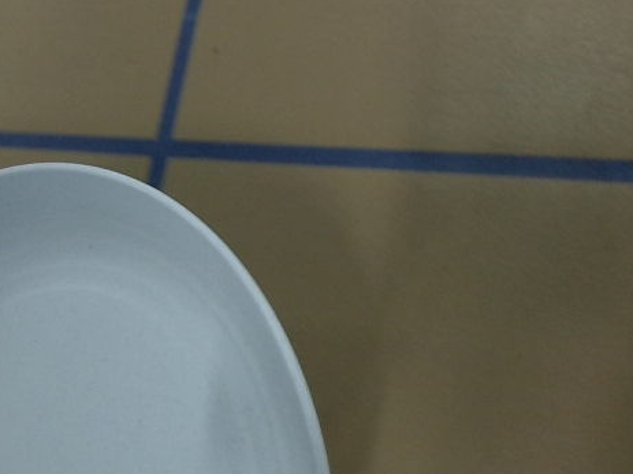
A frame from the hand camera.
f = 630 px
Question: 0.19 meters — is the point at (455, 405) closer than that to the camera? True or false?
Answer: False.

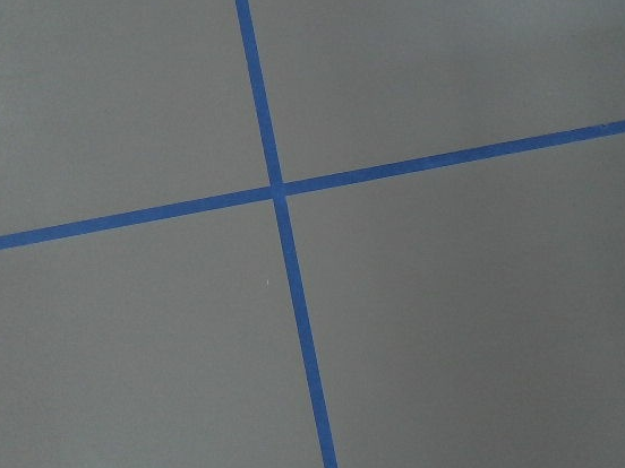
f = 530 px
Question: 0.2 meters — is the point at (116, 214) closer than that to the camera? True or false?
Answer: False.

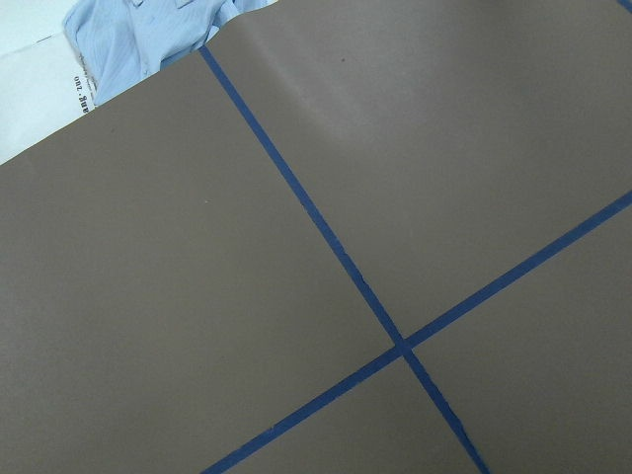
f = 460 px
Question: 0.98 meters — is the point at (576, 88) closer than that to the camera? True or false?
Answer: True.

